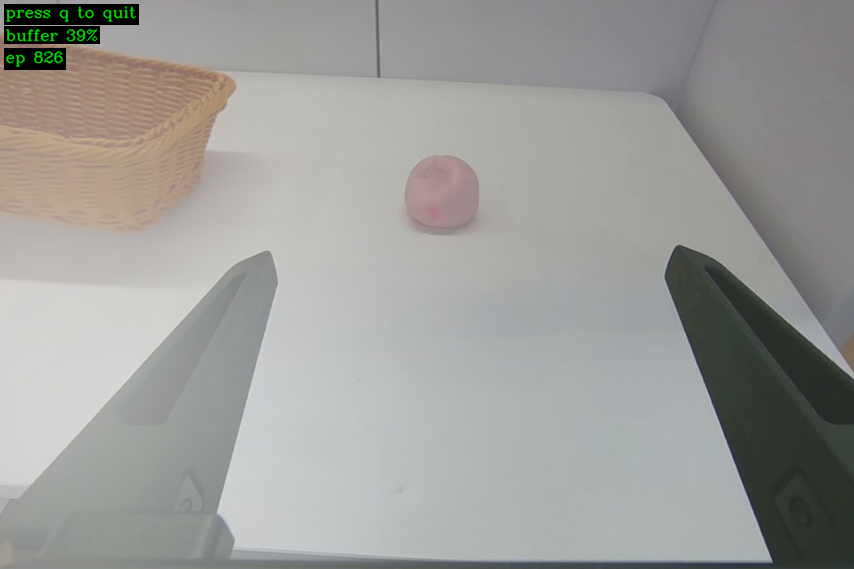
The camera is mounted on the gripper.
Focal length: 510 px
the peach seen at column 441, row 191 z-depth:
40 centimeters
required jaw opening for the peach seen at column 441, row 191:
6 centimeters
